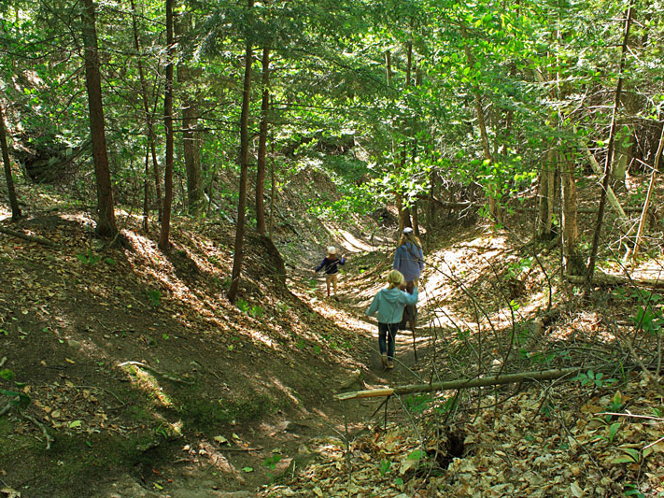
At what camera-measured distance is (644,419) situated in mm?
3893

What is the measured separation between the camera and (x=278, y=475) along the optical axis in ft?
17.0

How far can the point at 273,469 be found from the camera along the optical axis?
17.3ft

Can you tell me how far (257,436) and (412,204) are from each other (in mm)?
8449

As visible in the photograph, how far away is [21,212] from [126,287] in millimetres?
2855

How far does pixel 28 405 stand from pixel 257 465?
249 cm

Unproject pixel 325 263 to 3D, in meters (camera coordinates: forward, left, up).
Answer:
(13.51, 0.19, -0.44)

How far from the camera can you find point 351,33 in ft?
27.2

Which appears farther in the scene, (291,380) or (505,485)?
(291,380)

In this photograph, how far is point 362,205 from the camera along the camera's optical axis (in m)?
16.2

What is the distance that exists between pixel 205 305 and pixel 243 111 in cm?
372

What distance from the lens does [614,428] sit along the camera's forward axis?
11.4 feet

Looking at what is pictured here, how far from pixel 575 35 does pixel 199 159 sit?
11498 millimetres

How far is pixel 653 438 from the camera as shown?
3.64 metres

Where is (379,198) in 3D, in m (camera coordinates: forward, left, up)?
(16.02, -1.67, 1.76)

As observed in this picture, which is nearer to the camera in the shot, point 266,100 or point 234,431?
point 234,431

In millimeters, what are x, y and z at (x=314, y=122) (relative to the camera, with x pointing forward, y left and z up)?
(10851, 416, 2975)

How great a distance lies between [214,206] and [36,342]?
13.4 m

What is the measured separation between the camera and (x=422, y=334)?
11.0 metres

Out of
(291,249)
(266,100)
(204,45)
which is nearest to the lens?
(204,45)

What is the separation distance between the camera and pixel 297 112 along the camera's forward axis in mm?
11960

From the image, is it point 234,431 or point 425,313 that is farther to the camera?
point 425,313

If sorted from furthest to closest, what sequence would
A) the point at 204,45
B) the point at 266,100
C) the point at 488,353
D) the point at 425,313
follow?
the point at 425,313, the point at 266,100, the point at 204,45, the point at 488,353
